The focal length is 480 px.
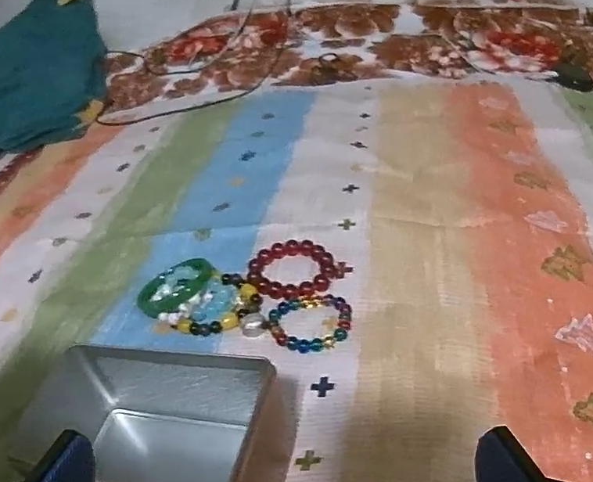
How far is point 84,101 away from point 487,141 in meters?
0.790

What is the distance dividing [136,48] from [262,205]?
846 millimetres

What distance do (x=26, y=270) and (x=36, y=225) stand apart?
105mm

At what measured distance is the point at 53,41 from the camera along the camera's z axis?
102.1cm

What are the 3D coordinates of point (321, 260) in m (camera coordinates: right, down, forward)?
(0.021, 0.017, 0.410)

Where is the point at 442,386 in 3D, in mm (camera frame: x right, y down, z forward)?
(94, 91, 290)

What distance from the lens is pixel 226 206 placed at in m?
0.521

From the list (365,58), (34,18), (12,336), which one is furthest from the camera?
(34,18)

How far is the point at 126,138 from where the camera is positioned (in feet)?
2.472

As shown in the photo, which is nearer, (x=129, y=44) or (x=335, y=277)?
(x=335, y=277)

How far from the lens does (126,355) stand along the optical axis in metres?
0.276

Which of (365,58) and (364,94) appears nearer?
(364,94)

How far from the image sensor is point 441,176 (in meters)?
0.494

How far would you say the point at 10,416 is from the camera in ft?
1.035

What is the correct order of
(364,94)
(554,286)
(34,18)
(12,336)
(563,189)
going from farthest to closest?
(34,18) → (364,94) → (563,189) → (12,336) → (554,286)

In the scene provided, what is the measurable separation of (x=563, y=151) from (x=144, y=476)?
55.1cm

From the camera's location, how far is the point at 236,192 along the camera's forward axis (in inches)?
21.33

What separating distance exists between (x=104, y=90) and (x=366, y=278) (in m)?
0.850

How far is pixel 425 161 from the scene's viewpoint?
1.728 feet

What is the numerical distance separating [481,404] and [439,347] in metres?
0.053

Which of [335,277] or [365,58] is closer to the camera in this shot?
[335,277]

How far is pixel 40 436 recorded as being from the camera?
0.241 metres

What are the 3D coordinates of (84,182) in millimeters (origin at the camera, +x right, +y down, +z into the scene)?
(-306, -92, 650)
